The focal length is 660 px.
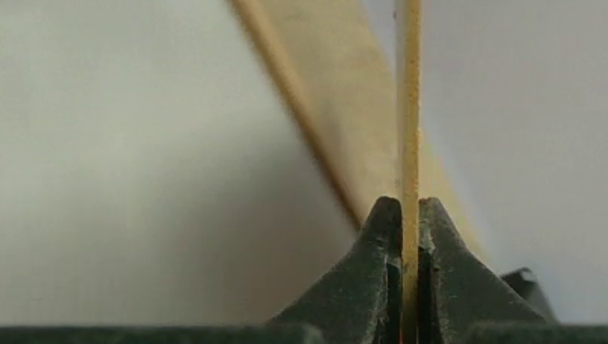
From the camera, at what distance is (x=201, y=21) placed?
498 mm

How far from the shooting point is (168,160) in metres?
0.431

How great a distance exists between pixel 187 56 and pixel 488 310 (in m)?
0.419

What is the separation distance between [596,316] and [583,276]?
4.5 cm

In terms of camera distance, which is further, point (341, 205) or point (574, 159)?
point (574, 159)

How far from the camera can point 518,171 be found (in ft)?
2.139

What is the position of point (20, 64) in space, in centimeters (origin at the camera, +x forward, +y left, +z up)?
(38.2, 15.1, 5.9)

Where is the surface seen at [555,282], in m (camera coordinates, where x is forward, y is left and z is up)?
(0.660, -0.264, -0.117)

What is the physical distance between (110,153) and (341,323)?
344mm

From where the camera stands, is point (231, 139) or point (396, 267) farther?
point (231, 139)

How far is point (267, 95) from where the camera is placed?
522 millimetres

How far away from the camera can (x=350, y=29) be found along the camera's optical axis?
2.126 ft

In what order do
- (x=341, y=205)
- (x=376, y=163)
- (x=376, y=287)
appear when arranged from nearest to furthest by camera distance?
(x=376, y=287) → (x=341, y=205) → (x=376, y=163)

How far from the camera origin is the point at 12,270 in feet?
1.117

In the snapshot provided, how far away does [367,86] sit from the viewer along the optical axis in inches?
25.05

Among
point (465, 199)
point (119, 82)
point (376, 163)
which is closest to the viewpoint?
point (119, 82)

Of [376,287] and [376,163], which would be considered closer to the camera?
[376,287]

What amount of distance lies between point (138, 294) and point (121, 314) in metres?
0.015

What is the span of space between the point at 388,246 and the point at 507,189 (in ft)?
1.934

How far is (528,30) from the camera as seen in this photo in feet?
2.003

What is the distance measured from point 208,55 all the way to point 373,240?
0.399 m

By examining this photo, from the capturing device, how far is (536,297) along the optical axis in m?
0.647

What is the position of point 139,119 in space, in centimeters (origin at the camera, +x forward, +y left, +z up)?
(42.5, 9.9, 3.3)
